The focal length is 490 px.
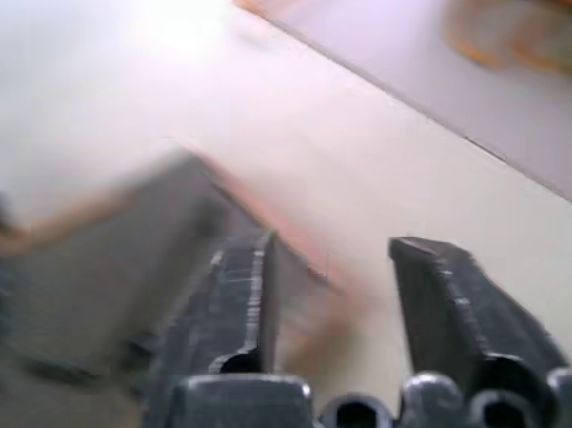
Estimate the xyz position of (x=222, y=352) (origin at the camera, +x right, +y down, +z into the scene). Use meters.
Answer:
(-0.008, 0.018, 0.064)

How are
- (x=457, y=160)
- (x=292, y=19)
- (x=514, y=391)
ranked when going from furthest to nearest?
(x=292, y=19) > (x=457, y=160) > (x=514, y=391)

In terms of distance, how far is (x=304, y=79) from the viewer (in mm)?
282

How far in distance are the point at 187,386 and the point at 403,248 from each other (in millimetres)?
55

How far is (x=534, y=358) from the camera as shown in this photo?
0.209 ft

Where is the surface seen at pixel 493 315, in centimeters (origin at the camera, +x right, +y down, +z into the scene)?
(3.0, 1.5, 7.0)

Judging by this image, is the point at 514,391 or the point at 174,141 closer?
the point at 514,391

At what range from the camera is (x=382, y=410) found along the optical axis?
0.060 meters

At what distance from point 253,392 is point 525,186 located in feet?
0.605

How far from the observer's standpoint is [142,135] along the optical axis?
0.286m

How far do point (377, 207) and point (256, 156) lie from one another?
7.3 cm

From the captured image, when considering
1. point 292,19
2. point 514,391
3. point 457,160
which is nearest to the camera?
point 514,391

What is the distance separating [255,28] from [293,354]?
230 millimetres

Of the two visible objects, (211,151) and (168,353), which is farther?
(211,151)

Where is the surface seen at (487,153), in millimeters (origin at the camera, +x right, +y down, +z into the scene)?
(93, -28, 222)

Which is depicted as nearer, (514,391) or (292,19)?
(514,391)

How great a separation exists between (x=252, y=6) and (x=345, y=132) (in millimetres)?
145

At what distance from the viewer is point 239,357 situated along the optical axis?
64 mm

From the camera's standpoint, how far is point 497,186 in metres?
0.210

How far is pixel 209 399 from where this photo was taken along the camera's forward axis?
60 mm

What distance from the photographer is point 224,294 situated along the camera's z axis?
75 mm

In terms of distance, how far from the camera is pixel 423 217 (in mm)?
208

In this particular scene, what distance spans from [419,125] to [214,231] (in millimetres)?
115
